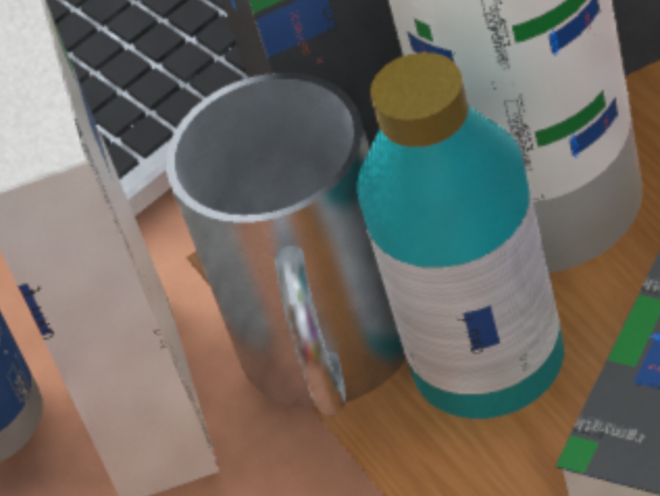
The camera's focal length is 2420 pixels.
Input: Give the depth of the bottle at 457,244 relative to the camera.
Output: roughly 80.0 centimetres
Input: Camera distance of point 115,457?
Output: roughly 86.0 centimetres
Input: If I drew a straight line from the bottle at 457,244 to point 80,40, how long would it be?
Output: roughly 28.5 centimetres
Input: Estimate the distance between the camera and the mug at 292,249.
Output: roughly 82.2 centimetres
